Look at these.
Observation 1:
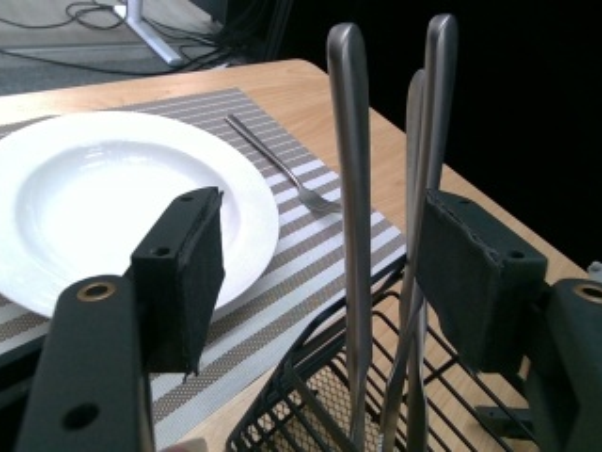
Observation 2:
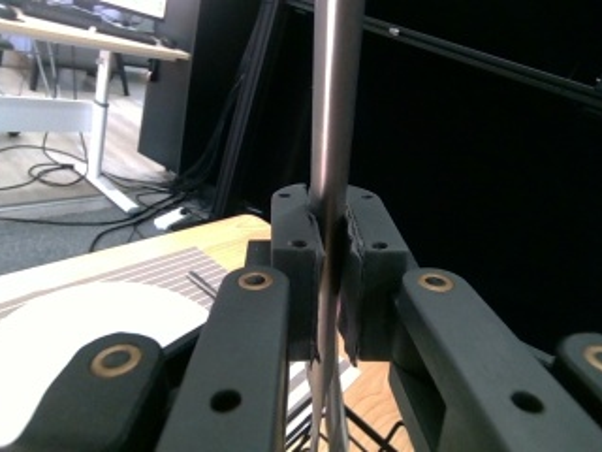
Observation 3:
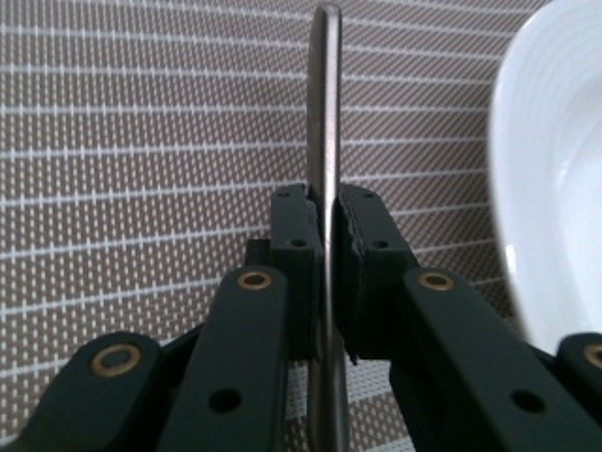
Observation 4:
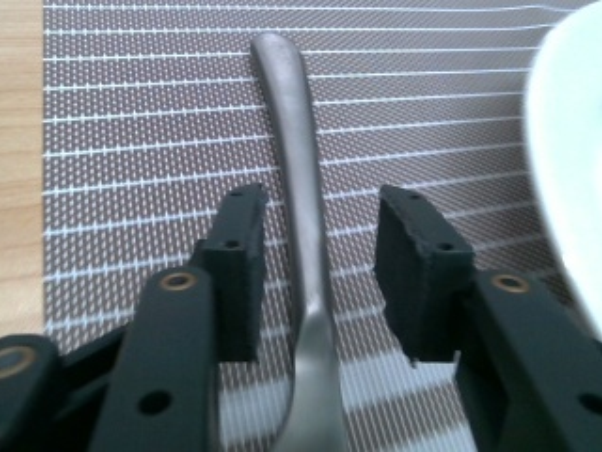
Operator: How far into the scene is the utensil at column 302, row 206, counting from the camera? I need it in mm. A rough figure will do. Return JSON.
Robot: {"result_mm": 122}
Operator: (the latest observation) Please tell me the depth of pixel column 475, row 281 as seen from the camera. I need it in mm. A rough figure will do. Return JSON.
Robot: {"result_mm": 73}
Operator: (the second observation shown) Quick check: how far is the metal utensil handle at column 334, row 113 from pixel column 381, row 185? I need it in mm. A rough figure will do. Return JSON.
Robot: {"result_mm": 1258}
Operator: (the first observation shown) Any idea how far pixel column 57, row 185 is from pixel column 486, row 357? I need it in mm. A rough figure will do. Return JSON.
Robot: {"result_mm": 315}
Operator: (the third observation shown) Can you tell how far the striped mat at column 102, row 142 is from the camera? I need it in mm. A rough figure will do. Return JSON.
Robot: {"result_mm": 107}
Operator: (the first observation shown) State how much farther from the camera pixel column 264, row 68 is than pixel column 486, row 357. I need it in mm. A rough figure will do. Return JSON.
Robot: {"result_mm": 495}
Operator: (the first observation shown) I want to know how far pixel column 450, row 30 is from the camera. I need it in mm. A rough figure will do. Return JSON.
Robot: {"result_mm": 126}
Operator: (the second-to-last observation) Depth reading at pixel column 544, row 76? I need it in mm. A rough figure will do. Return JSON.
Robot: {"result_mm": 122}
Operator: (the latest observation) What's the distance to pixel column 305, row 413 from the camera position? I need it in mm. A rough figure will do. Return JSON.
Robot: {"result_mm": 101}
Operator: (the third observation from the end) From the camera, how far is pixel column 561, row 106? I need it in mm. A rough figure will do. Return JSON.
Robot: {"result_mm": 991}
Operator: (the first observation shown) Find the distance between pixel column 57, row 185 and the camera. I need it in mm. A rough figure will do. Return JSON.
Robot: {"result_mm": 301}
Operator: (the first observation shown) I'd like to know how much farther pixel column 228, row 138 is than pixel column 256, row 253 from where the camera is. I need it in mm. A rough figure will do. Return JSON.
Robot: {"result_mm": 144}
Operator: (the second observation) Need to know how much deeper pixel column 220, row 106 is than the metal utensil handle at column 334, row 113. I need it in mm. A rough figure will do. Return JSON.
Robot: {"result_mm": 1916}
